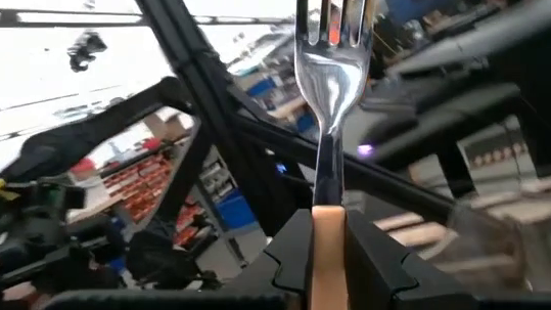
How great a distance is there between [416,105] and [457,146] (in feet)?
0.445

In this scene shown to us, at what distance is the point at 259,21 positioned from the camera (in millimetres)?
3851

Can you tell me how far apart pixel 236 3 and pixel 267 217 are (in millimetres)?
3789

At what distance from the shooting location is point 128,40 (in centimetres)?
334.8

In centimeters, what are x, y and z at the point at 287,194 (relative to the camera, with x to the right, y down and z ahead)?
(1.2, 3.8, 31.9)

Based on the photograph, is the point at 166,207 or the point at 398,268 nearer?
the point at 398,268

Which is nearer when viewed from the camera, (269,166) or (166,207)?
(269,166)

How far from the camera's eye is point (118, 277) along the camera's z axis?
1.377 ft

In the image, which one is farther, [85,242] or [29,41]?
[29,41]

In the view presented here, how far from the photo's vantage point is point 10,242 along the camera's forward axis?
36.5 centimetres

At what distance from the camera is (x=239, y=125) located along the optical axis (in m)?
0.305

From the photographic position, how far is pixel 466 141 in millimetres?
554

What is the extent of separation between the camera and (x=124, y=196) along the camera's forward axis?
273.9 centimetres

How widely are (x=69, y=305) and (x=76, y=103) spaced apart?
12.450 ft

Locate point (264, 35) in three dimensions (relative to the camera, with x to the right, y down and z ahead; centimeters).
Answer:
(-12.0, -136.0, 386.5)

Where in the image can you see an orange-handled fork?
[327,117]

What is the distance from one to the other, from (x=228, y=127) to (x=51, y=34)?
3350 millimetres

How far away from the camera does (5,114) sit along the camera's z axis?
9.922ft
